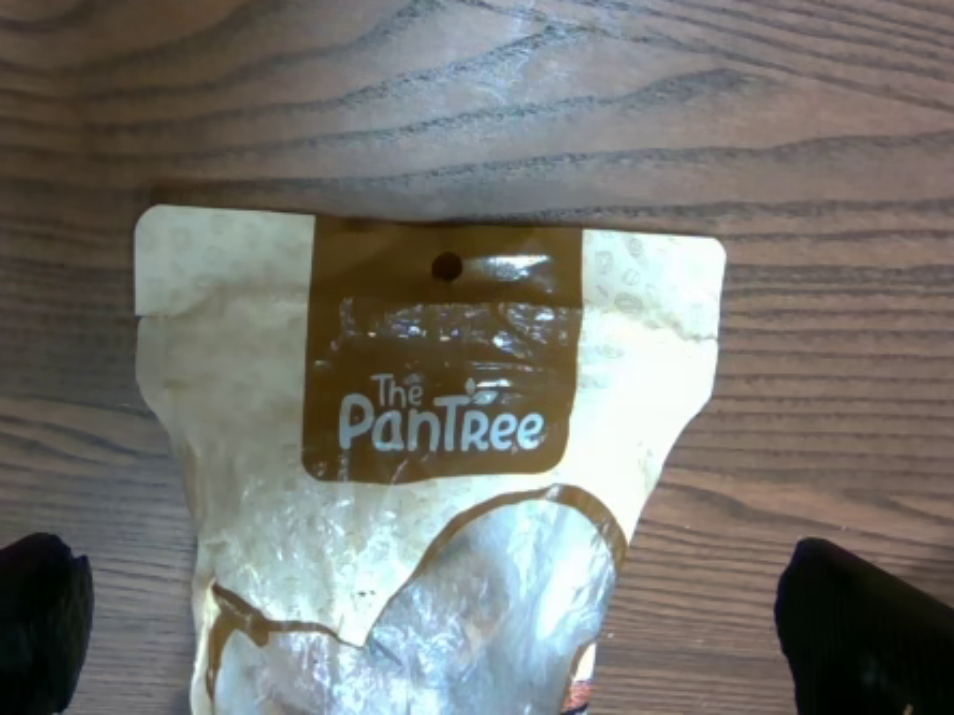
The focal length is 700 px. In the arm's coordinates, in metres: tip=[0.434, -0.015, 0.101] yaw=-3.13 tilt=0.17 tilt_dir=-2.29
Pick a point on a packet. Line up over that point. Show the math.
Packet: pixel (424, 385)
Going straight down, the gripper lands at: (368, 363)
Offset right in the picture ≈ 0.014 m
Offset up in the picture ≈ -0.006 m
Picture right, in the arm's axes = (cos(yaw), sin(yaw)) = (cos(-3.13), sin(-3.13)) = (-1.000, -0.012)
Picture up, in the arm's axes = (-sin(yaw), cos(yaw)) = (0.012, -1.000)
Move = offset right × picture right + offset up × picture up = 0.014 × (-1.000, -0.012) + (-0.006) × (0.012, -1.000) = (-0.014, 0.006) m
Goal = tip + move = (0.434, -0.015) + (-0.014, 0.006) = (0.420, -0.009) m
Distance to move = √((-0.014)² + 0.006²) = 0.015 m
Lined up before moving (within 0.02 m)? 0.015 < 0.02, so yes
